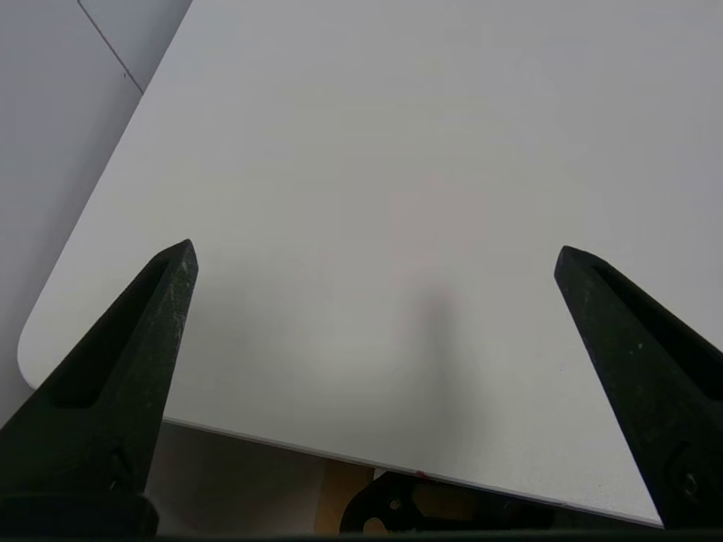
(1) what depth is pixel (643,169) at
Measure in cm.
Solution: 21.8 centimetres
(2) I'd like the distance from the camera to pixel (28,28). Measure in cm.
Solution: 23.3 centimetres
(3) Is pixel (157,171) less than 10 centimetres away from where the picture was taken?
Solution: No
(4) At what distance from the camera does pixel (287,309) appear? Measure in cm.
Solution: 21.2 centimetres
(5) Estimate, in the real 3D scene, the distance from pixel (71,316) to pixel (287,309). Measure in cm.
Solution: 10.9 centimetres
